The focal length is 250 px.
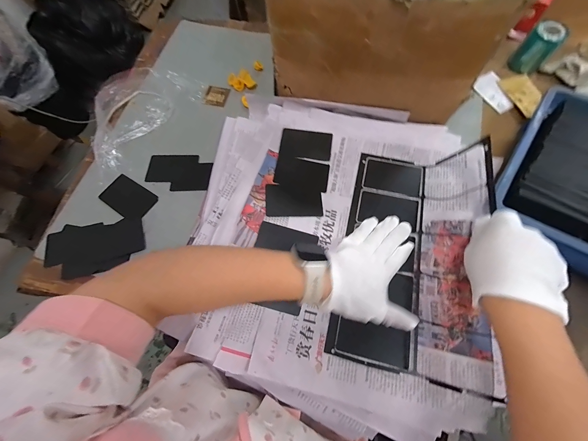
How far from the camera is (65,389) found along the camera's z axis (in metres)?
0.161

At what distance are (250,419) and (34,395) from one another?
6.23 inches

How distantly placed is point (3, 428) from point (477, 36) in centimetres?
51.2

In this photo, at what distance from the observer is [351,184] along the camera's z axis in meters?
0.405

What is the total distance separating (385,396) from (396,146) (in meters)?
0.349

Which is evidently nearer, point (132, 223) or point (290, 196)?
point (132, 223)

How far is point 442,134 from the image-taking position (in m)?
0.404

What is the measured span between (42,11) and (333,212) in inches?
60.92

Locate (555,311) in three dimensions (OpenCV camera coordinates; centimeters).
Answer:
(23.2, 8.1, 22.5)

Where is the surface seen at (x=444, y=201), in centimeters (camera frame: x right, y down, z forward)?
(22.0, -2.8, 37.1)

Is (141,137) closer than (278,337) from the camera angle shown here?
No

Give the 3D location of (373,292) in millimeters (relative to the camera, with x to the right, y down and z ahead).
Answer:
(96, 87, 308)

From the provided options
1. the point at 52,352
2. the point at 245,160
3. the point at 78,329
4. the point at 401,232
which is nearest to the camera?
the point at 52,352

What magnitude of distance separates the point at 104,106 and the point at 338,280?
488 mm

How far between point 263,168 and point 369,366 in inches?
11.99

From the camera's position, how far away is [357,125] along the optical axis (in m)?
0.423

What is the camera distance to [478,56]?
12.25 inches

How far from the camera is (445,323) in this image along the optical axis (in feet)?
1.030

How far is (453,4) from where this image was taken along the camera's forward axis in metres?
0.261

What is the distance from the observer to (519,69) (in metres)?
0.461

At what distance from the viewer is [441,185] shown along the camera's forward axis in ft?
1.261

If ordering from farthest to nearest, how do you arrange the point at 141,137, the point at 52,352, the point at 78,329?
the point at 141,137, the point at 78,329, the point at 52,352

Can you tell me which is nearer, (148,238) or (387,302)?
(387,302)
